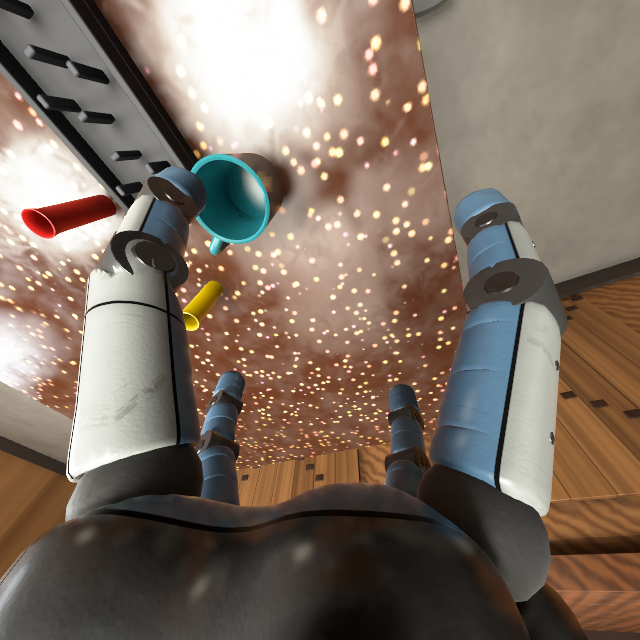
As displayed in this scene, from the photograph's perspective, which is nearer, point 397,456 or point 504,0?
point 397,456

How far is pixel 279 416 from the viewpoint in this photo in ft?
1.960

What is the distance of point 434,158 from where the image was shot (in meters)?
0.271

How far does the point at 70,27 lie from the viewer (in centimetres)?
21.4

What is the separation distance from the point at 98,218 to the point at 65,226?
0.046 metres

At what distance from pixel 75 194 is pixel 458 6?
3.658 feet

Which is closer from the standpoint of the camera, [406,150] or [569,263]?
[406,150]

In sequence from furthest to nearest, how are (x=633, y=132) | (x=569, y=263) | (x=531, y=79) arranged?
1. (x=569, y=263)
2. (x=633, y=132)
3. (x=531, y=79)

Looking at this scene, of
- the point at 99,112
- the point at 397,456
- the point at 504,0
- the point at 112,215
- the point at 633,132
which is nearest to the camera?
the point at 397,456

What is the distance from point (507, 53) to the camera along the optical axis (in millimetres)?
754

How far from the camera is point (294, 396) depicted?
21.48 inches

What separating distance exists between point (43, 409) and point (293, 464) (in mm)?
2613

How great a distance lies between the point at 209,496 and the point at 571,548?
1001 mm

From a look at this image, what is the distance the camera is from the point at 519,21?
715 millimetres

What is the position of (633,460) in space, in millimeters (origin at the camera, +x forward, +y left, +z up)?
(655, -852, -382)

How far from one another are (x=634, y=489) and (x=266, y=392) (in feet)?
3.179

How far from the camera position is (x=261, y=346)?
458 mm

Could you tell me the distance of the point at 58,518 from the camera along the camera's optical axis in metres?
2.717

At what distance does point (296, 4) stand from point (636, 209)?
5.056 ft

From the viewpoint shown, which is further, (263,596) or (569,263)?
(569,263)

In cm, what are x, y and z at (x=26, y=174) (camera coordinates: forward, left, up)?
(30.3, 36.9, 18.3)

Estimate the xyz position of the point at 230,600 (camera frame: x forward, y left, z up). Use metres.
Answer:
(0.025, 0.009, -0.029)

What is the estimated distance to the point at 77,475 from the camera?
3.7cm
